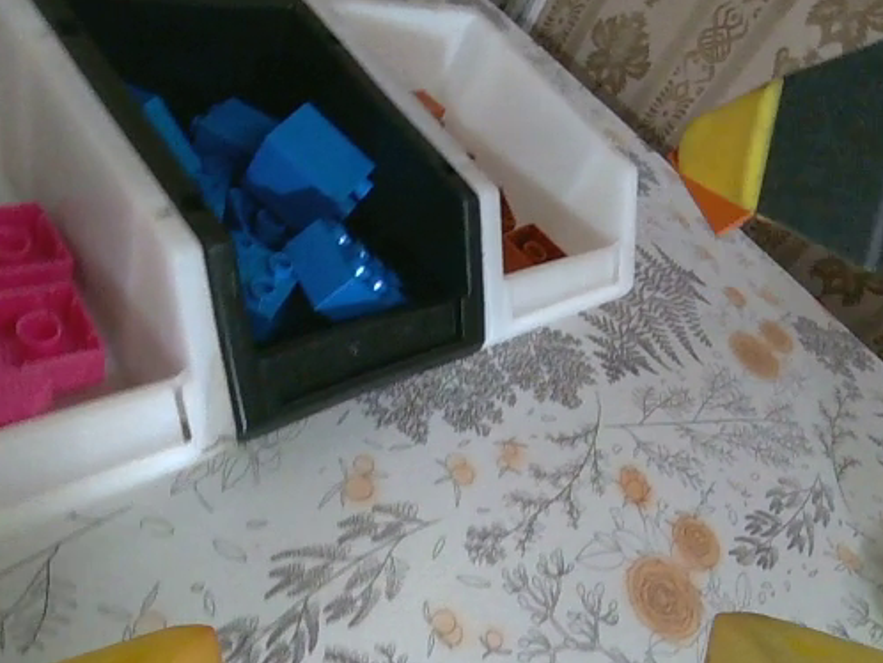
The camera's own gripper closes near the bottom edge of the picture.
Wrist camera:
How far laterally do the gripper fingers have to travel to be aligned with the magenta-pink lego at <6, 245>? (Unit: centimeters)
=> left: 16.2 centimetres
Compute the depth of the magenta-pink lego at <6, 245> in camera coordinates. (Unit: centimeters)
=> 24.5 centimetres
State the up/down offset of the magenta-pink lego at <6, 245> from the gripper's pointing line in the gripper's frame. (Unit: centimeters)
=> up: 1.5 centimetres
